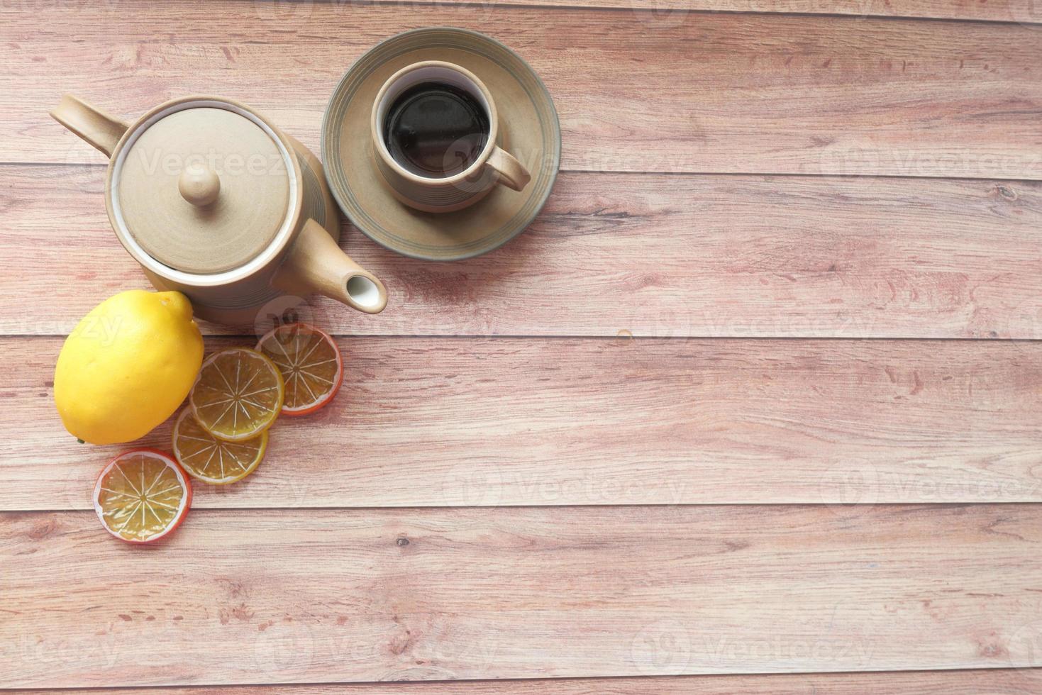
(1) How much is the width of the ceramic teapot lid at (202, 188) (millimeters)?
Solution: 95 mm
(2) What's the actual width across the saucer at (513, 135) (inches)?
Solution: 5.7 in
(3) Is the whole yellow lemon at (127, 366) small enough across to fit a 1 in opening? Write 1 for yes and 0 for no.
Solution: 0
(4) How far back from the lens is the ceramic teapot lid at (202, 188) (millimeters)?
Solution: 487 mm
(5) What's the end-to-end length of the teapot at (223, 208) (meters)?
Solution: 0.201 m
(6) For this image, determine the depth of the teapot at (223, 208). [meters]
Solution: 0.508 m
